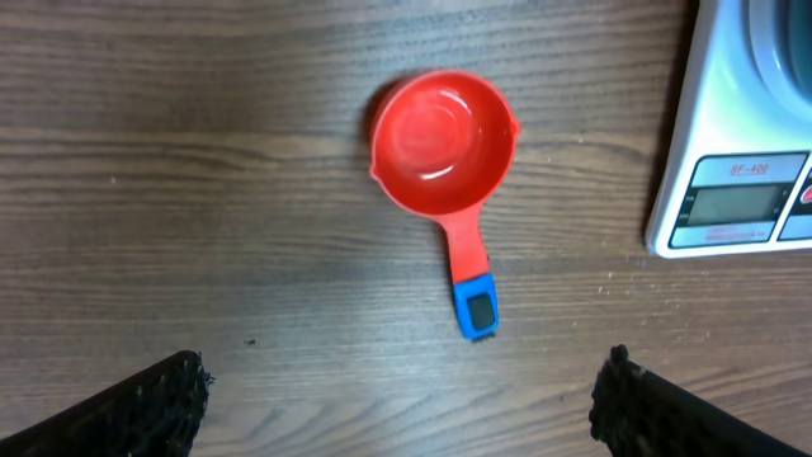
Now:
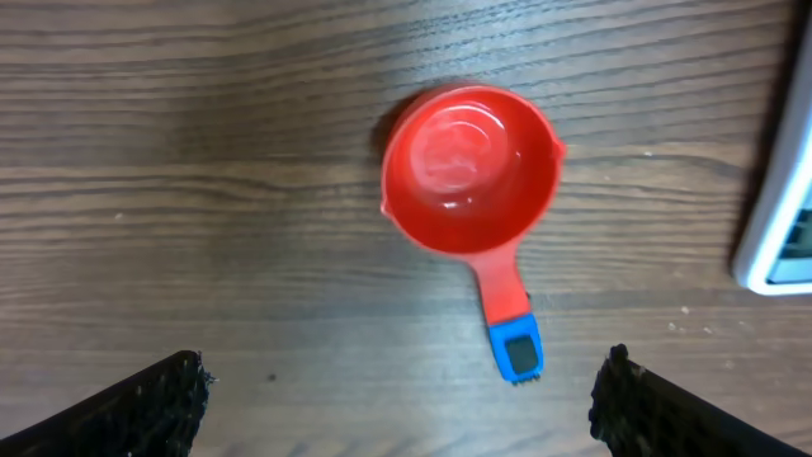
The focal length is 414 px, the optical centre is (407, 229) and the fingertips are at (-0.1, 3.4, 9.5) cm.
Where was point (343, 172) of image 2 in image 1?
[331, 145]
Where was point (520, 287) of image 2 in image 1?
[482, 247]
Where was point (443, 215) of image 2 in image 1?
[418, 184]
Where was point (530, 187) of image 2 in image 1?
[491, 161]
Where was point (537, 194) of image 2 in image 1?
[496, 167]
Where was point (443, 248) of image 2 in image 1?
[420, 210]
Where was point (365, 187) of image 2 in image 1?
[350, 159]
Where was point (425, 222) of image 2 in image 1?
[405, 190]
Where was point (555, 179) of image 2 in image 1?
[511, 154]
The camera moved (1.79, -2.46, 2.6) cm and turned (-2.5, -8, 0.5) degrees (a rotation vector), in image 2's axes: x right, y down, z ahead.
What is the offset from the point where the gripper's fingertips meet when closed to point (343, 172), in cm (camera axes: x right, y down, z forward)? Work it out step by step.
Match in image 1: (331, 145)
Lens distortion: small
Without the rotation = (331, 145) rotated by (2.5, 8, -0.5) degrees = (388, 128)
Disparity in x = 388 − 343 = 45 px
Pixels from centre = 388 − 407 = -19 px
Depth = (focal length × move right − pixels from centre × move ahead) / disparity = (414 × 1.79 − (-19) × 2.6) / 45 = (741.06 − (-49.4)) / 45 = 790.46 / 45 = 17.6 cm
Right of the camera = (x − centre x) × depth / focal length = (343 − 407) × 17.6 / 414 = -2.7 cm
Down from the camera = (y − centre y) × depth / focal length = (172 − 229) × 17.6 / 414 = -2.4 cm
From the fingertips = (right, down, depth) − fingertips = (-2.7, -2.4, 17.6) − (-0.1, 3.4, 9.5) = (-2.6, -5.8, 8.1) cm
Between the fingers? no
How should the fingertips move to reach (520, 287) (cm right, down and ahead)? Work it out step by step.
Match in image 1: (482, 247)
Lens distortion: small
Without the rotation = (482, 247) rotated by (2.5, 8, -0.5) degrees = (544, 228)
Disparity in y = 228 − 287 = -59 px
Pixels from centre = 228 − 229 = -1 px
Depth = (focal length × move down − pixels from centre × move ahead) / disparity = (414 × (-2.46) − (-1) × 2.6) / (-59) = (-1018.44 − (-2.6)) / (-59) = -1015.84 / (-59) = 17.2 cm
Right of the camera = (x − centre x) × depth / focal length = (520 − 407) × 17.2 / 414 = 4.7 cm
Down from the camera = (y − centre y) × depth / focal length = (287 − 229) × 17.2 / 414 = 2.4 cm
From the fingertips = (right, down, depth) − fingertips = (4.7, 2.4, 17.2) − (-0.1, 3.4, 9.5) = (4.8, -1.0, 7.7) cm
Between the fingers? no
